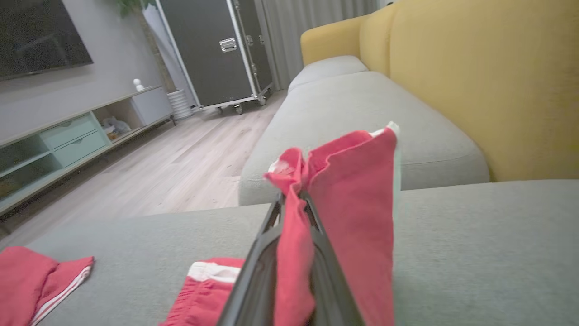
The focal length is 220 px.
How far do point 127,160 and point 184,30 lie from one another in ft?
4.550

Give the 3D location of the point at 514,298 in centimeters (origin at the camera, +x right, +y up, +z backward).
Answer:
(17.9, -9.3, -16.7)

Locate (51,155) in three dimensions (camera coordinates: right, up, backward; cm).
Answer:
(-175.6, 18.4, -156.7)

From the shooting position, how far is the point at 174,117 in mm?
2982

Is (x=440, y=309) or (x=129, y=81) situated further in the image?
(x=129, y=81)

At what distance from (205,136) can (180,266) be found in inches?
79.42

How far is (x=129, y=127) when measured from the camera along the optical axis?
234.4 centimetres

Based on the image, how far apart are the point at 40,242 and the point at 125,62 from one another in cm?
293.9

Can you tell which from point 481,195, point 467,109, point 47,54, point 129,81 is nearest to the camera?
point 481,195

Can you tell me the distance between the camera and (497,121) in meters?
0.424

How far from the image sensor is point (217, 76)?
93.27 inches

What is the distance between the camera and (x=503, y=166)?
1.400ft

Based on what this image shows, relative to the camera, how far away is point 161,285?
9.89 inches

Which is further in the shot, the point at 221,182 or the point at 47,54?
the point at 47,54

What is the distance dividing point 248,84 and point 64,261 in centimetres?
234.0

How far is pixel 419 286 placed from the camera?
19.1 centimetres

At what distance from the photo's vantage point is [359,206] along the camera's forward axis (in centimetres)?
13.4

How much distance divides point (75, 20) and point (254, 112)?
1.920m

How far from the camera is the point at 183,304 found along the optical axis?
0.168 metres

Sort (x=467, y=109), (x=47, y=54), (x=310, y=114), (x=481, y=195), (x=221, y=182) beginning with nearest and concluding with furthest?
(x=481, y=195) < (x=467, y=109) < (x=310, y=114) < (x=221, y=182) < (x=47, y=54)

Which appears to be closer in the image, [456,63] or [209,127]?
[456,63]

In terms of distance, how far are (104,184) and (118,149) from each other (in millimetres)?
1005

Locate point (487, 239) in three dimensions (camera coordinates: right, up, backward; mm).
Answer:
(202, -60, -220)
